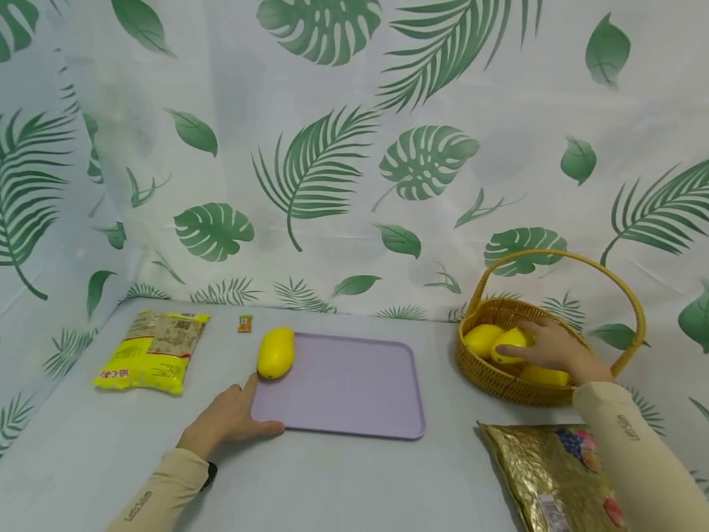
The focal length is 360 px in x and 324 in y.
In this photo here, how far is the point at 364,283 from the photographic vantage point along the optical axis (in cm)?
75.0

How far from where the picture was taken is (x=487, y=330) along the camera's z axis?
74.6 centimetres

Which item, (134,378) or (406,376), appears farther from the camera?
(406,376)

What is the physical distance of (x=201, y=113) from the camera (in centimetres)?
51.8

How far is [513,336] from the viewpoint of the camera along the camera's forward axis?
0.68 metres

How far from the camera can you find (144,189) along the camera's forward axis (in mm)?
576

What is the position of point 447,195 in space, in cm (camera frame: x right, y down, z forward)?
(15.4, -13.0, 60.9)

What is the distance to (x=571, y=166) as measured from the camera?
0.57 metres

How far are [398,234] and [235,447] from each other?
1.541ft

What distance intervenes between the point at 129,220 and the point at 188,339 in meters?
0.27

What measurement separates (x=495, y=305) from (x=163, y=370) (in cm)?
69.4

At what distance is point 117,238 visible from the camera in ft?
1.96

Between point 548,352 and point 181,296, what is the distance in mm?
708

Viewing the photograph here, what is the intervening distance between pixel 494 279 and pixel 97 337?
821mm

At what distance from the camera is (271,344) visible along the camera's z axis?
65.1 centimetres

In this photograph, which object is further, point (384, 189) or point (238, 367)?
point (238, 367)

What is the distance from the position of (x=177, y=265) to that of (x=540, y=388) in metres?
0.71

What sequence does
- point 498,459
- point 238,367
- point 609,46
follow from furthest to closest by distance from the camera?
point 238,367
point 498,459
point 609,46

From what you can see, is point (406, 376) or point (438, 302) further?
point (438, 302)

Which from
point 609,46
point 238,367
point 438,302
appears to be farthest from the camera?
point 438,302

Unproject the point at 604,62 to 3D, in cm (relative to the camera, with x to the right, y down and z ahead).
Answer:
(30.9, -28.1, 47.0)

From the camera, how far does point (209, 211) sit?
62.8 centimetres

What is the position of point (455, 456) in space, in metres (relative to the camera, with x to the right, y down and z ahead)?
(0.159, 0.335, 0.581)
